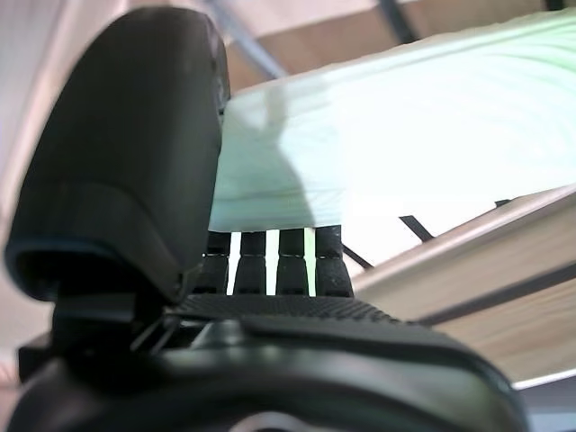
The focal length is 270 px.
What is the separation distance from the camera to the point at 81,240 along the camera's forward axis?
4.2cm

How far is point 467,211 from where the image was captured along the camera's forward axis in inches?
11.04

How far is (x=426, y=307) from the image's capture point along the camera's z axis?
29.0 cm

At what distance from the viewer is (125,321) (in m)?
0.048

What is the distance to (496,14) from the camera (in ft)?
0.538

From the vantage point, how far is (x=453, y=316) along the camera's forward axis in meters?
0.271

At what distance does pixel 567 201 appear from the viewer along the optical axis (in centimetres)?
24.2

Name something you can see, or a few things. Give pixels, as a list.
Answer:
- pale green cabbage [405,135]

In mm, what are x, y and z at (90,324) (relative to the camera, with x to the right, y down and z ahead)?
(-30, 19, 47)

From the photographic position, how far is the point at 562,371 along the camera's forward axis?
203mm
